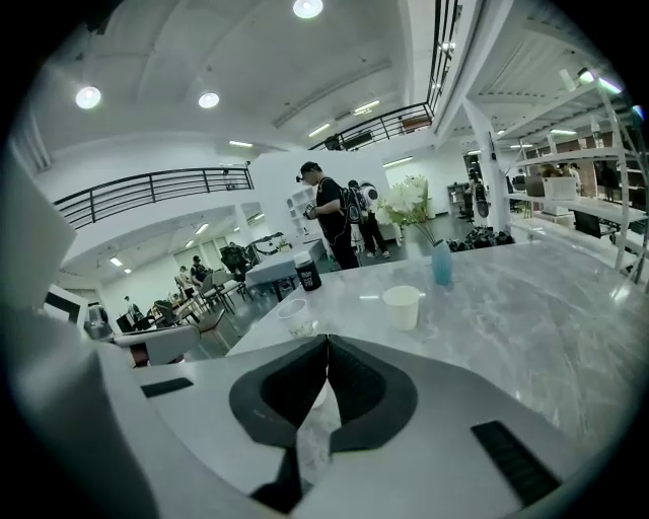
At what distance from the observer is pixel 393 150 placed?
3798 mm

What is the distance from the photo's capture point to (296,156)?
3.56 m

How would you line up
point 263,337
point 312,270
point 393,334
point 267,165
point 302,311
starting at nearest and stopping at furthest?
1. point 393,334
2. point 302,311
3. point 263,337
4. point 312,270
5. point 267,165

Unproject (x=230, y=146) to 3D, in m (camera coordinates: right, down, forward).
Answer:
(-3.296, -3.915, 3.948)

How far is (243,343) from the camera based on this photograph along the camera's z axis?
0.40 metres

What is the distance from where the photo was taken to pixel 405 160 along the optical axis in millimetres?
4156

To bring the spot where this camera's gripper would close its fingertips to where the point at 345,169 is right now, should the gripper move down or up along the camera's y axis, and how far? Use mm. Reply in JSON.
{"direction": "up", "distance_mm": 2222}

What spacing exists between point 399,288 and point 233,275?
3.30m

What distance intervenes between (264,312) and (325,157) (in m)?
3.65

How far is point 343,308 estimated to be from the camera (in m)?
0.44

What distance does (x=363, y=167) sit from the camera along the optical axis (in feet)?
10.38

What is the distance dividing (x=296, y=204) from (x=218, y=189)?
2390 mm

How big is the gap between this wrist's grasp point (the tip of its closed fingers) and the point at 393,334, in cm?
25.0

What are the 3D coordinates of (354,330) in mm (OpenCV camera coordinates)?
(61, 160, 334)

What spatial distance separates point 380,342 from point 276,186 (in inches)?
186.24

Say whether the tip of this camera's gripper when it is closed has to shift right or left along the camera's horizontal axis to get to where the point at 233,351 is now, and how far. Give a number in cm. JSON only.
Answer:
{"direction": "left", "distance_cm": 27.1}

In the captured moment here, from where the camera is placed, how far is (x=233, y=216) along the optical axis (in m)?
4.31

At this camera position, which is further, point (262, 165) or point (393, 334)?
point (262, 165)

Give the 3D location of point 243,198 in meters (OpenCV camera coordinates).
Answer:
(-2.607, -1.976, 4.205)

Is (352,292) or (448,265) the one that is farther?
(352,292)

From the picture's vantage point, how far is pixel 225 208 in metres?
3.79

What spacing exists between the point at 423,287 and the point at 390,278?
128 millimetres

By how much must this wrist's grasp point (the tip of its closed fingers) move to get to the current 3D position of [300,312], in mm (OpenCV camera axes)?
(-53, 59, 219)

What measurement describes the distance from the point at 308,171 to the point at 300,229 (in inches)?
109.32

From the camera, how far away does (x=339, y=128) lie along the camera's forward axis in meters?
4.39

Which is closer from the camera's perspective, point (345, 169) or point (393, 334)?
point (393, 334)

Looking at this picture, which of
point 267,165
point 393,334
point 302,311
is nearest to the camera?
point 393,334
